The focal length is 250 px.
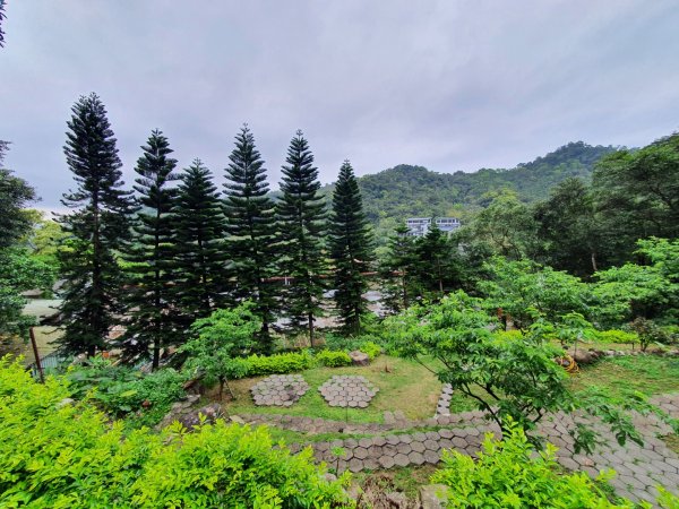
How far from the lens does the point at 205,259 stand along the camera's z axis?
9.52 meters

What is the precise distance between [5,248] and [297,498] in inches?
532

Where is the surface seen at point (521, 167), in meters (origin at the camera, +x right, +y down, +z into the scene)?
(48.33, -23.04, 67.75)

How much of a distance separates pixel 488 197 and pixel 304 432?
5635 centimetres

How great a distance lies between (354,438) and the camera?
12.6 feet

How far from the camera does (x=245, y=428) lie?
6.03ft

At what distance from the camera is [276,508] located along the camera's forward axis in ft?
4.37

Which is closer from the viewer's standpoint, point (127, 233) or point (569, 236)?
point (127, 233)

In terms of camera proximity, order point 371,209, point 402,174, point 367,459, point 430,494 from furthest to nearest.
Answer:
point 402,174 → point 371,209 → point 367,459 → point 430,494

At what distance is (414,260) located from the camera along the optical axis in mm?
12625

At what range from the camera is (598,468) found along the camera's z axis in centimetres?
313

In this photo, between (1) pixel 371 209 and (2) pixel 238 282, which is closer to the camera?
(2) pixel 238 282

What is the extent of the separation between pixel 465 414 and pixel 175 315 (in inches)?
369

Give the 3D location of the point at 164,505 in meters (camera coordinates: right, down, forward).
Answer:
(-0.95, 1.37, 1.39)

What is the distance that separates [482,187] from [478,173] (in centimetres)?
1103

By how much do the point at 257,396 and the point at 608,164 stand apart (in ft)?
67.2

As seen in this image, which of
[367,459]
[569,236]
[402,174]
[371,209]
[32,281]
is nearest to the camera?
[367,459]

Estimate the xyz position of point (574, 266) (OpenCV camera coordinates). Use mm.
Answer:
(14217, 719, 15414)

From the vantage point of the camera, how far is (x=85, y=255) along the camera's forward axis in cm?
848

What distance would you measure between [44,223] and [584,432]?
30925 millimetres

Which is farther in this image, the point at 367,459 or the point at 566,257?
the point at 566,257

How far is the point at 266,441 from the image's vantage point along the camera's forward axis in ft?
5.57

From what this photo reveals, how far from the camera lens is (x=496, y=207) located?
15758 millimetres
